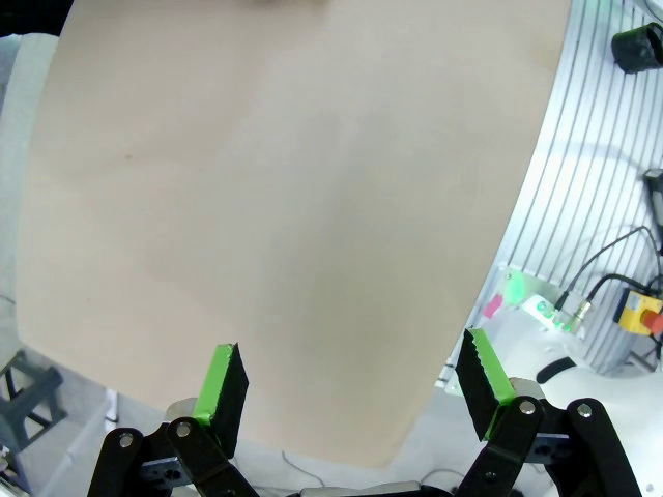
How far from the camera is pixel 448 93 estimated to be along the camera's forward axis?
0.365 meters

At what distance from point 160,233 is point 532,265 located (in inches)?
21.74

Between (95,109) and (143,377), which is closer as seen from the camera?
(95,109)

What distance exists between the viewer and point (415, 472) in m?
1.589

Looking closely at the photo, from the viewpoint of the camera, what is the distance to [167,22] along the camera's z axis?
13.40 inches

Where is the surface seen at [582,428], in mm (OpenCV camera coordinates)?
(65, 45, 74)

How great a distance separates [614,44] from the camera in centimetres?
45.9

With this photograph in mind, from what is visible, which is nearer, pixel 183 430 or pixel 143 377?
pixel 183 430

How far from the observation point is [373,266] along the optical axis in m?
0.412

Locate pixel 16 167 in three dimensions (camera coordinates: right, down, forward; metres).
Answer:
(-1.411, -0.389, 1.223)

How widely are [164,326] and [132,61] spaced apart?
322 millimetres

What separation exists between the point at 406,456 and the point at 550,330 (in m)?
1.365

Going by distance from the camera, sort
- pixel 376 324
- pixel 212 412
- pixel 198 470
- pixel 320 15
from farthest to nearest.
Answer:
pixel 376 324
pixel 320 15
pixel 212 412
pixel 198 470

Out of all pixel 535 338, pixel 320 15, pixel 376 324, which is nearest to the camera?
pixel 320 15

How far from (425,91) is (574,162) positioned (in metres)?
0.342

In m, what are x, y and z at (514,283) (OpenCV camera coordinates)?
(0.295, 0.047, 0.557)

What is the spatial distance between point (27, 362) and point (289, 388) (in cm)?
192.7

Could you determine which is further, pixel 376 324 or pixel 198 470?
pixel 376 324

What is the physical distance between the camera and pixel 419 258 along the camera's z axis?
0.410 meters

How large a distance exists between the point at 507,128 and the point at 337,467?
167.9 cm

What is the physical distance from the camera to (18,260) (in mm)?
407

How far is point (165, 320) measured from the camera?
427 mm

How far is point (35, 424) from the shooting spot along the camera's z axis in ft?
4.992
